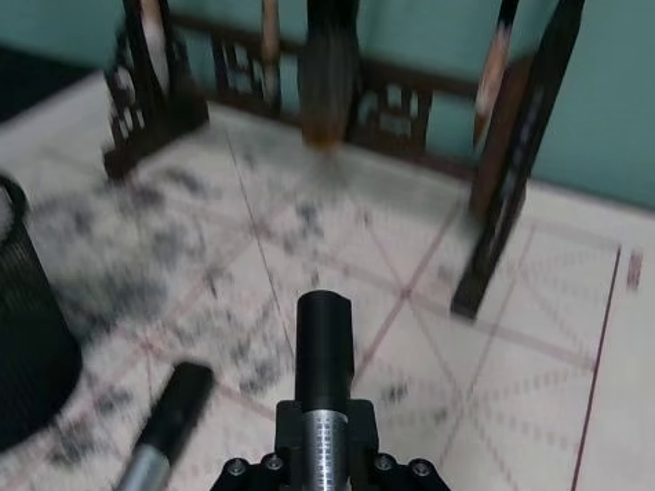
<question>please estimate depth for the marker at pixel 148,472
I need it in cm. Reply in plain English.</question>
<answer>20.9 cm from the camera.</answer>
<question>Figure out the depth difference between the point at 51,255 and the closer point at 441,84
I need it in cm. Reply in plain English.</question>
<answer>4.2 cm, approximately.</answer>
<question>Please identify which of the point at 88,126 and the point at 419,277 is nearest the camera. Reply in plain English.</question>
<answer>Should be the point at 419,277.</answer>
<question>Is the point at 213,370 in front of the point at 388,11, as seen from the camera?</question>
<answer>Yes.</answer>
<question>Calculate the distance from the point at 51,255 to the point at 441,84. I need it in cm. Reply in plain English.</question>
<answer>Around 24.3 cm.</answer>
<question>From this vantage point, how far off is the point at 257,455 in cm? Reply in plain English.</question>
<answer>Approximately 23.1 cm.</answer>
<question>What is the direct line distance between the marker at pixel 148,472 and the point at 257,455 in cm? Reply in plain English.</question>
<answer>approx 4.6 cm</answer>
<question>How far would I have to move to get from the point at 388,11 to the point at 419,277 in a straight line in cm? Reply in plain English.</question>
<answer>approx 19.2 cm</answer>
